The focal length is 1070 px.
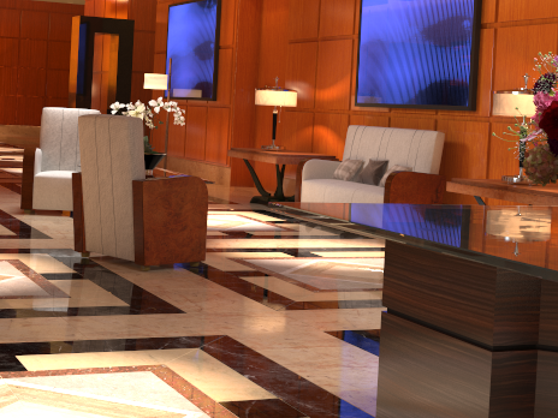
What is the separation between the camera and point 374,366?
4549 mm

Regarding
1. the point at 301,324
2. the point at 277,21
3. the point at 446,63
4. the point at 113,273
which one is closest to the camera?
the point at 301,324

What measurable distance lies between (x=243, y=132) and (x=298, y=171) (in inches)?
143

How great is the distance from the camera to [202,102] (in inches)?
589

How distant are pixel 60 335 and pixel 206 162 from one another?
10.2m

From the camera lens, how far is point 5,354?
4.33m

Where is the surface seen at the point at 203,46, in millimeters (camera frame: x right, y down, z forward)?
(-1055, -2289, 14818)

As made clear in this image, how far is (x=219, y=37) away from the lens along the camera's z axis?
14429 millimetres

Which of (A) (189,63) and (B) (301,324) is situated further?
(A) (189,63)

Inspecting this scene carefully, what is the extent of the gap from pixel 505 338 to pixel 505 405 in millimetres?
169

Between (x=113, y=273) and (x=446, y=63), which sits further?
(x=446, y=63)

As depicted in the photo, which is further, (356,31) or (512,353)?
(356,31)

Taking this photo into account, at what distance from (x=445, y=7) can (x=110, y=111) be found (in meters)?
10.1

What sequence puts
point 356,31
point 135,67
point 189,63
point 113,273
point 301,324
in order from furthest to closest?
point 135,67 > point 189,63 > point 356,31 > point 113,273 > point 301,324

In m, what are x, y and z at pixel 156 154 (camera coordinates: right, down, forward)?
(-0.98, -0.44, 8.49)

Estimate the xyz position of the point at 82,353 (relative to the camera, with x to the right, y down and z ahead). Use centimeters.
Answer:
(-82, 60, 444)

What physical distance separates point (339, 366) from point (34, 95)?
2596 centimetres

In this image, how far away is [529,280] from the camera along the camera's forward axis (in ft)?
8.93

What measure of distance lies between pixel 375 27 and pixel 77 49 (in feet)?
28.2

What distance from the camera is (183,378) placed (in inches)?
163

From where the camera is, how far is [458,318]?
2.82 meters

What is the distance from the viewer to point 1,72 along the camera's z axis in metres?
28.7

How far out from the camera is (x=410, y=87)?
10.1m
